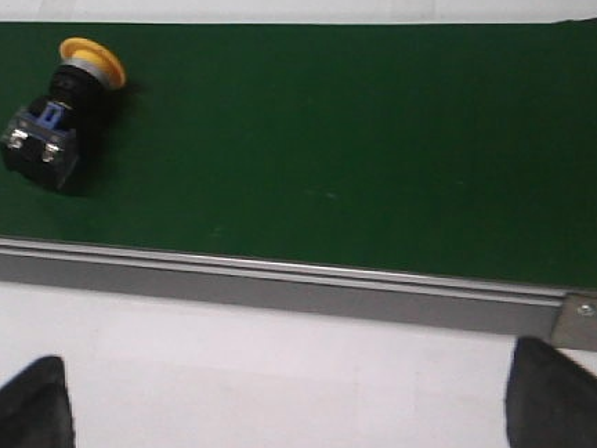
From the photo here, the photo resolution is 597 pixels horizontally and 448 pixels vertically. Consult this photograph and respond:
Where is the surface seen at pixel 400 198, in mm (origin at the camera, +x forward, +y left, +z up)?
(319, -48, 12)

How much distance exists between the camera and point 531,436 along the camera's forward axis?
10.7cm

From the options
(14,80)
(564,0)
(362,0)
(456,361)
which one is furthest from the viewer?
(362,0)

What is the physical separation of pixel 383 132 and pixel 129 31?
0.555 feet

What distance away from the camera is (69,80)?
34.5cm

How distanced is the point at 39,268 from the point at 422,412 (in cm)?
24.4

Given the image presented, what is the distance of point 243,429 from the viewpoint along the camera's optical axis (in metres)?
0.353

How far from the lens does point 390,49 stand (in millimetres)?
357

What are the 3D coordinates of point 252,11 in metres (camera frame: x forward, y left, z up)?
(0.479, 0.033, 0.151)

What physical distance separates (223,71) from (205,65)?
0.012m

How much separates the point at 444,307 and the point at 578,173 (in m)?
0.095

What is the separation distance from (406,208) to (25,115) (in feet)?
0.625

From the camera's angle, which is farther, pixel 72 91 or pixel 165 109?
pixel 165 109

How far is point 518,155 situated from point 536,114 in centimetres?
2.5

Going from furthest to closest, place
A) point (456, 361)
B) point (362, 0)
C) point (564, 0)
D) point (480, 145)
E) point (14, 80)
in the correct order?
point (362, 0)
point (564, 0)
point (14, 80)
point (456, 361)
point (480, 145)

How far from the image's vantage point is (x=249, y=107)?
35.8 centimetres

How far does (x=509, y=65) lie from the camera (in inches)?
13.35

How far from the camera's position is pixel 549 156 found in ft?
1.029

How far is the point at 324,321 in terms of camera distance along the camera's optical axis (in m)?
0.372

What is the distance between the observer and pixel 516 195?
1.012ft

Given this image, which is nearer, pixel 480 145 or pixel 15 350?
pixel 480 145

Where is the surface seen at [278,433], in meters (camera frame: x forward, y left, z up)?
(0.349, 0.010, -0.107)
